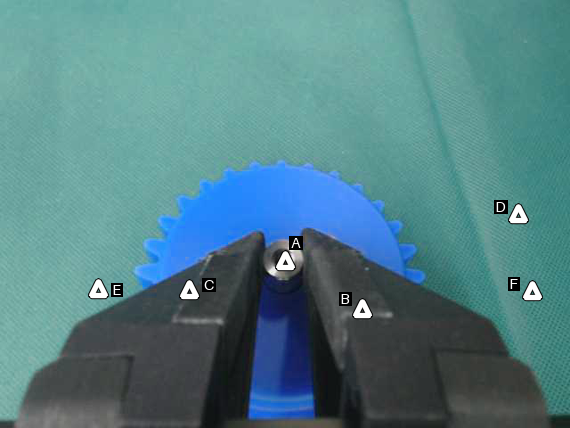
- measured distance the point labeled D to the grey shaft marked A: 0.10 m.
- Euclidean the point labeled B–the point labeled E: 0.13 m.
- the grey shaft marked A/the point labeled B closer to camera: The point labeled B.
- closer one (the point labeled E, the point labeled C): The point labeled C.
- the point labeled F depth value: 0.20 m.
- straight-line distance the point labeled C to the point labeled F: 0.14 m.
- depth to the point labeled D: 0.22 m.
